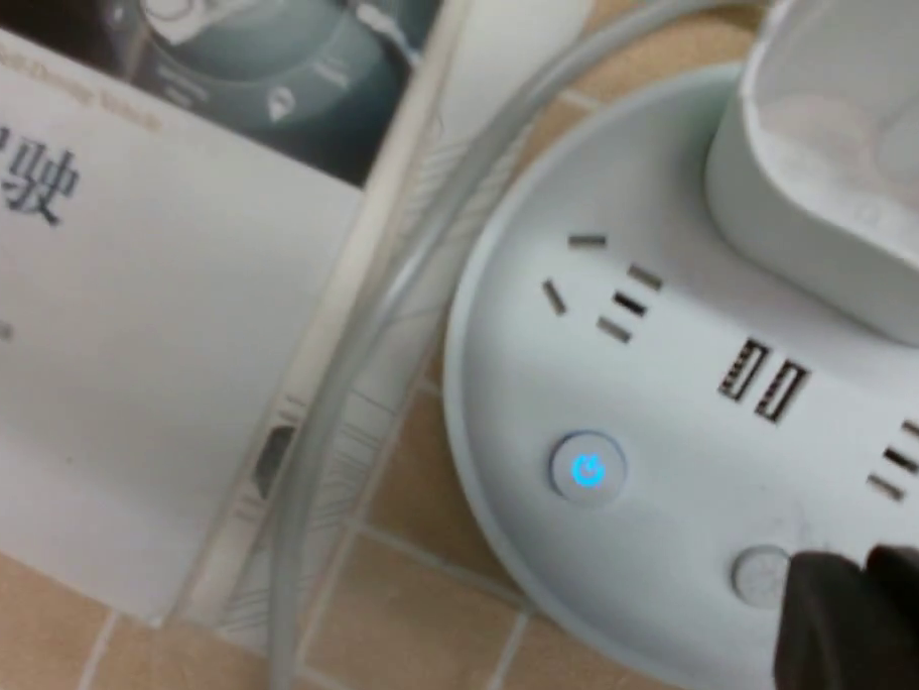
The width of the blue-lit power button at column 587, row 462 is 1.7 cm.
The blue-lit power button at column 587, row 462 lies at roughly 21.2 cm from the camera.
